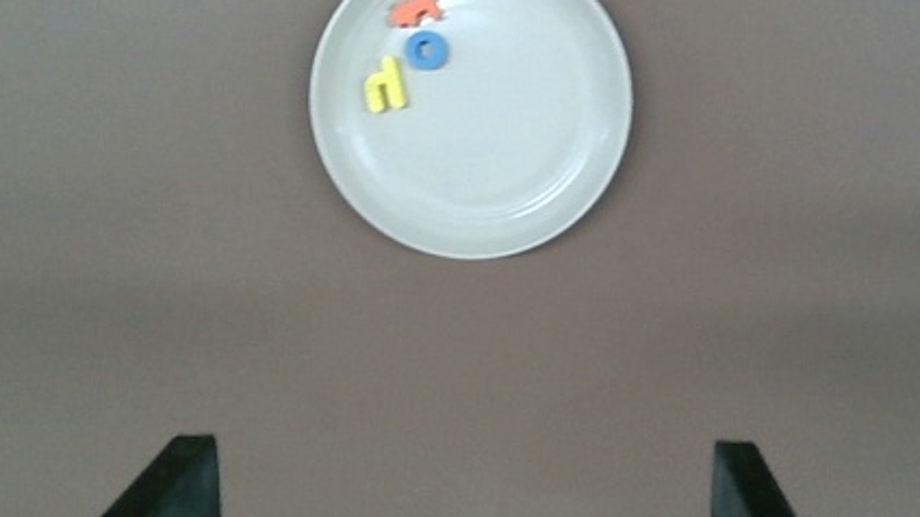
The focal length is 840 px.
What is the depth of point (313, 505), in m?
0.599
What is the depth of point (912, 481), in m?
0.575
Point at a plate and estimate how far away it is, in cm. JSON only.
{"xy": [471, 90], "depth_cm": 54.0}
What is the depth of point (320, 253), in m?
0.568
